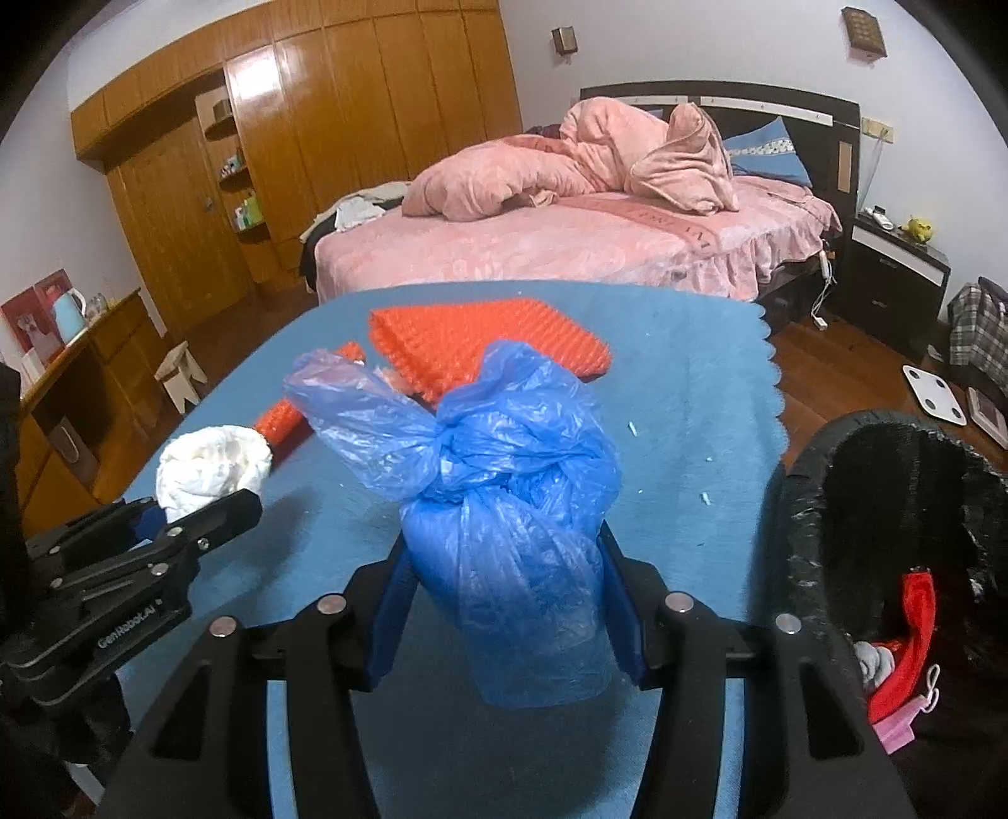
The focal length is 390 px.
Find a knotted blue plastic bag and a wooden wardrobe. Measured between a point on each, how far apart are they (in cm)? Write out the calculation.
Knotted blue plastic bag: at (505, 484), depth ≈ 10.2 cm
Wooden wardrobe: at (386, 120), depth ≈ 217.7 cm
Difference across the image ≈ 257.2 cm
Depth difference = 217.7 - 10.2 = 207.5 cm
Straight-line distance = √(difference across the image² + depth difference²) = √(257.2² + 207.5²) = 330.5 cm
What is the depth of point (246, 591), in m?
0.183
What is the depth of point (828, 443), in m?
0.170
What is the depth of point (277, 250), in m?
2.355
